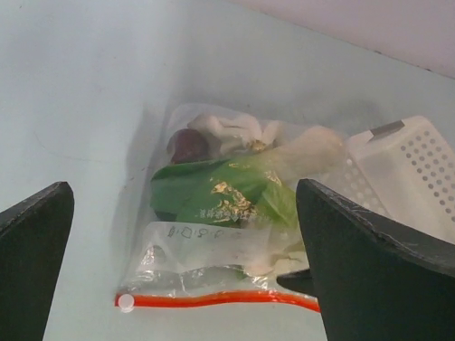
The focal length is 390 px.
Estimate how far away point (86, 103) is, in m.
0.508
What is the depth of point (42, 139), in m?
0.460
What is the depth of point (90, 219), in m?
0.431
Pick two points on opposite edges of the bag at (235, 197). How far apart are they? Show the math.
Actual size ≈ 22.9 cm
Edges: (217, 303), (250, 116)
Size in pixels = √((250 - 217)² + (303 - 116)²) = 190 px
